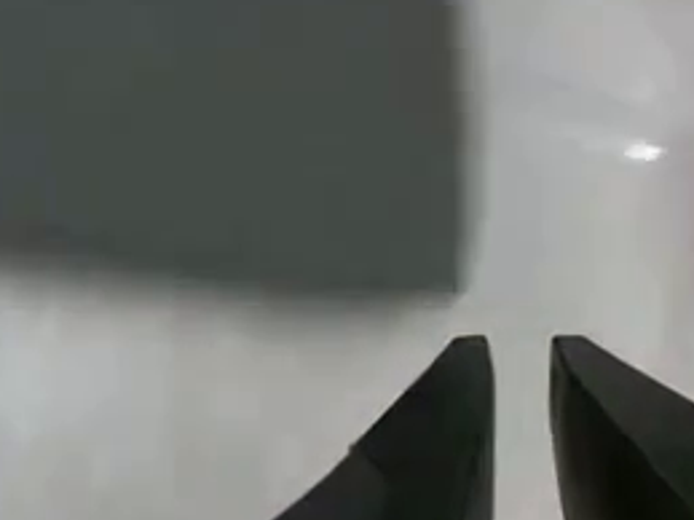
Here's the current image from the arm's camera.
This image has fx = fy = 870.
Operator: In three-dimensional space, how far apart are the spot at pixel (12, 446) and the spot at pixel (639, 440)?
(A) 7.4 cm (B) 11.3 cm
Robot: (B) 11.3 cm
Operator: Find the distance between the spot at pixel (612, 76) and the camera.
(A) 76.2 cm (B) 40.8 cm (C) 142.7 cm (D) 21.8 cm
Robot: (D) 21.8 cm
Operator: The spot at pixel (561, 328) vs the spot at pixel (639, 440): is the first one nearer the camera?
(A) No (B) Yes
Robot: (A) No
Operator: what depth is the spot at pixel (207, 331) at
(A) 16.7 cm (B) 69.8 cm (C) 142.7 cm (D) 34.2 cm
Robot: (A) 16.7 cm
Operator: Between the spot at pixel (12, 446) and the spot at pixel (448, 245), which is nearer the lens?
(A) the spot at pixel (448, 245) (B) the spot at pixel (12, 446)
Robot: (B) the spot at pixel (12, 446)
